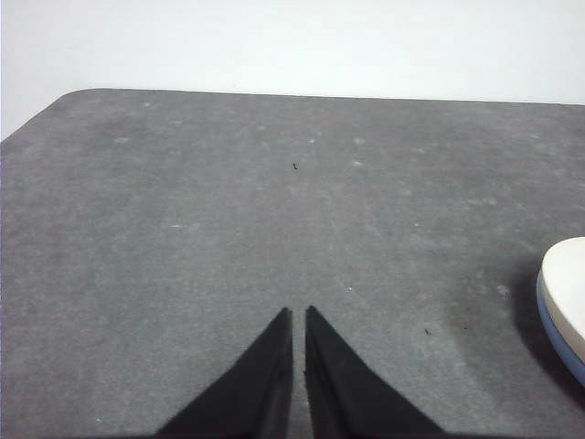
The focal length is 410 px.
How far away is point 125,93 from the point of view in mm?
673

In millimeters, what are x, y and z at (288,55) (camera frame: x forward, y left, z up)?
(680, 18, 269)

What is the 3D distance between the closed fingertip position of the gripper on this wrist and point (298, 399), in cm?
13.2

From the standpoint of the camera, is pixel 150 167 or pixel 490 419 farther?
pixel 150 167

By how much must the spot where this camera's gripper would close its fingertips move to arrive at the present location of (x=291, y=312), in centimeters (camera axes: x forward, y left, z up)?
(16.6, 0.7, -3.5)

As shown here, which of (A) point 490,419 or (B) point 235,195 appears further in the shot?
(B) point 235,195

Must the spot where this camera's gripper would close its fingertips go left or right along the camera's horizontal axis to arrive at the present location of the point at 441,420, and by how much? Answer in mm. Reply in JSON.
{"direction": "right", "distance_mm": 77}

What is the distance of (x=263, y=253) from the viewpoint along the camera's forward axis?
1.124 ft

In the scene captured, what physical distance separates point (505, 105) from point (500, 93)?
0.098ft

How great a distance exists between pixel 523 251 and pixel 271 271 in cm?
22.3

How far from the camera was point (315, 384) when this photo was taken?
9.6 centimetres

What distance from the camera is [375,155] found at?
525 millimetres

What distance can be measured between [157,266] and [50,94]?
0.519 meters

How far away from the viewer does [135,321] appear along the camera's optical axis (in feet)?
0.898

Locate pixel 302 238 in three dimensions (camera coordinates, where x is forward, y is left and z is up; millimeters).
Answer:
(364, -2, -16)

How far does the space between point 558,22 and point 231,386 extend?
0.840 m

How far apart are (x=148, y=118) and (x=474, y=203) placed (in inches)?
17.40

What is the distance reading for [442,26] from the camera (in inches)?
26.79

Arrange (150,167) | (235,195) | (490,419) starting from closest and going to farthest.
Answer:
1. (490,419)
2. (235,195)
3. (150,167)

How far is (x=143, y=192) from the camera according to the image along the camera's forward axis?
41.3cm

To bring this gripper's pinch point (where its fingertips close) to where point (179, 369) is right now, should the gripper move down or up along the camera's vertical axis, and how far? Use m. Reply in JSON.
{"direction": "down", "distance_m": 0.059}

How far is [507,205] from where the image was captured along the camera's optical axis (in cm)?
43.6

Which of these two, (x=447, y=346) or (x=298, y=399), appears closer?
(x=298, y=399)

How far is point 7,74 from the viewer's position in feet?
2.138

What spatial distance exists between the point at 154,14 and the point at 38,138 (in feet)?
0.859

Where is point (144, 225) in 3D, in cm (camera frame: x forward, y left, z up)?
(36.6, 13.6, -0.5)

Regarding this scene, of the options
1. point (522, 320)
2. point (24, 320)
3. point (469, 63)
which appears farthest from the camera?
point (469, 63)
